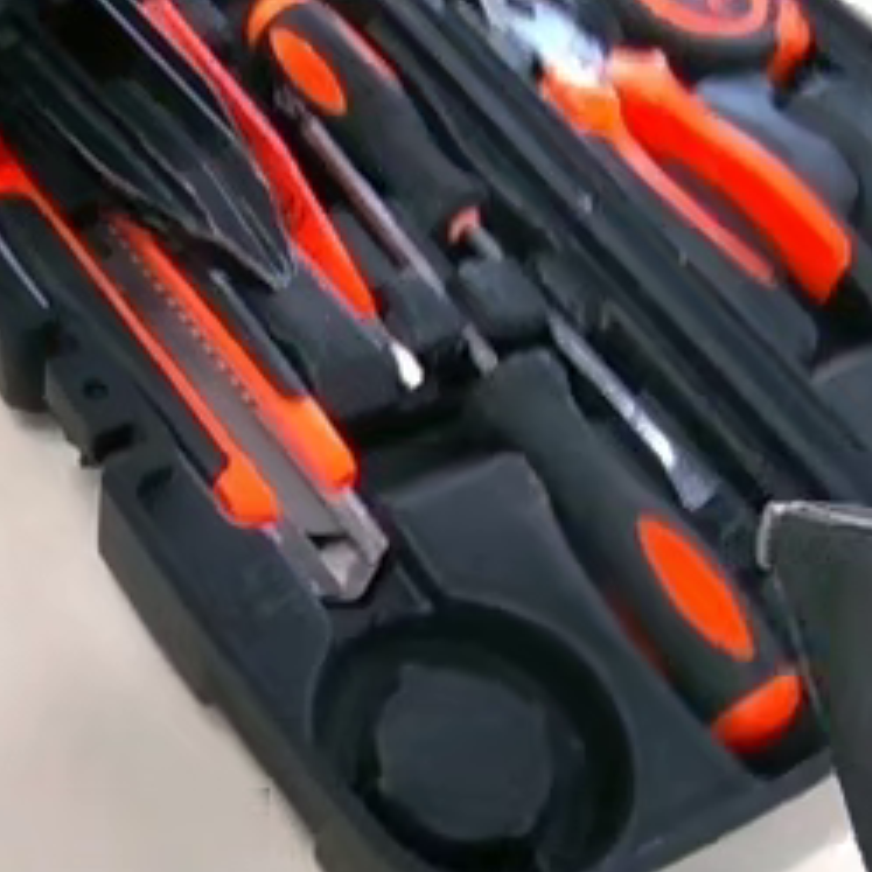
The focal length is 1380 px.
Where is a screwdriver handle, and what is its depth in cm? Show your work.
Pixel: (702, 628)
Edges: (506, 358), (781, 738)
Apparent span = √((781 - 506)² + (738 - 358)²) = 469 px
Physical span ≈ 9.3 cm
Depth = focal length · physical span / apparent span = 1380 · 9.3 / 469 = 27.4 cm
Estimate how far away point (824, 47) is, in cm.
39.7
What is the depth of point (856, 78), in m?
0.392
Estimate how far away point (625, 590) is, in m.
0.265
